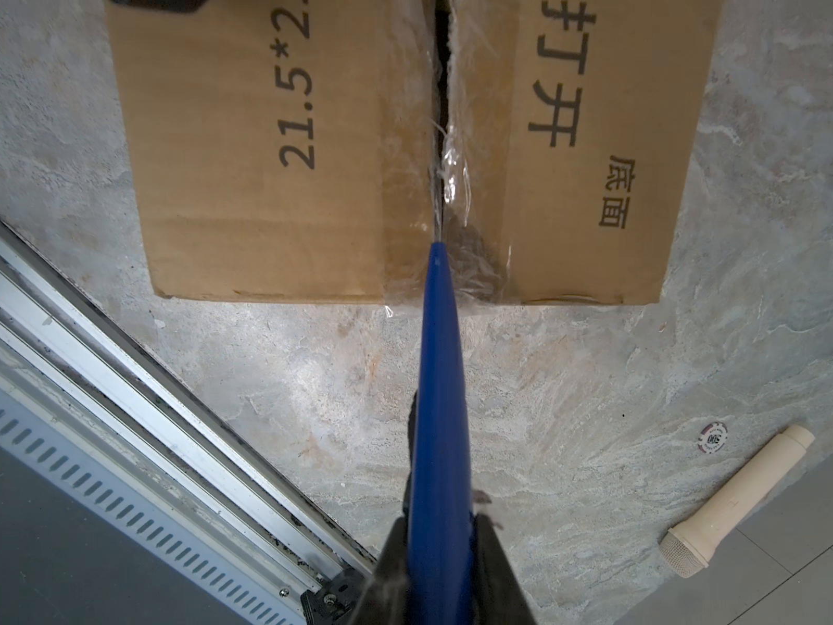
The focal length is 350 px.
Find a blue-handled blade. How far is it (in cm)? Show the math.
Location: (439, 524)
Endpoints: (415, 433), (468, 433)
Apparent size = 468 - 415 = 53 px
Actual size: about 1.2 cm
Depth = focal length * actual size / apparent size = 350 * 1.2 / 53 = 7.9 cm
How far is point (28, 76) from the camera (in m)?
0.237
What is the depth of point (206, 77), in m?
0.111
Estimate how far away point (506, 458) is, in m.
0.394
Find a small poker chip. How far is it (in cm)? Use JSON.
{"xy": [714, 435], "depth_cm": 44.2}
